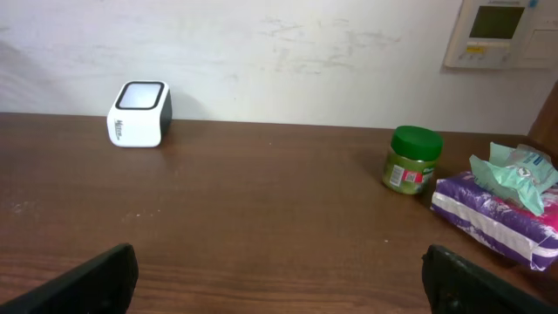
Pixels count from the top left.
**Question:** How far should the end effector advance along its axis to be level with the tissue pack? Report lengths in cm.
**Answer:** 18.2

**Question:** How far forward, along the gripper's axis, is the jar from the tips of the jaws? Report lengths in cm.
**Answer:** 27.8

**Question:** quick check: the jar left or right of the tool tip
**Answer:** right

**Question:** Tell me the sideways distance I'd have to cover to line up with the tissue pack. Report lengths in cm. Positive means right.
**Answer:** 24.3

